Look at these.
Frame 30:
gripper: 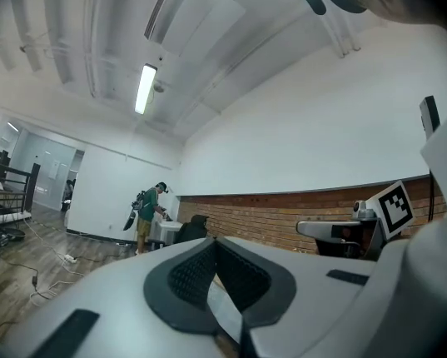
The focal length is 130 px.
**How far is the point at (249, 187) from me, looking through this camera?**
1.4 metres.

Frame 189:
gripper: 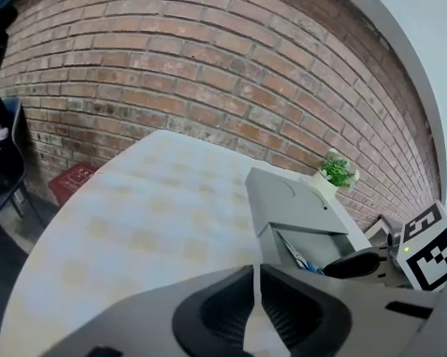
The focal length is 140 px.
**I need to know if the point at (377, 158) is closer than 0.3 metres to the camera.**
No.

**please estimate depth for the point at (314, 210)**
0.3 metres.

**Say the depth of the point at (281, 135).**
0.5 metres.

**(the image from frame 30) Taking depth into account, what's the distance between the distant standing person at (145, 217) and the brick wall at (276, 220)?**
2.2 metres.

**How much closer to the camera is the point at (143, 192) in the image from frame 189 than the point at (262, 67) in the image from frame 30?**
1.2 metres.

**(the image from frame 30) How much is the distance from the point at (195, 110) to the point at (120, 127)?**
2.1 metres.

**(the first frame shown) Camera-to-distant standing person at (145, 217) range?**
2.1 metres.

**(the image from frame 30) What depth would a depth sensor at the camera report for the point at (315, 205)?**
1.0 metres.

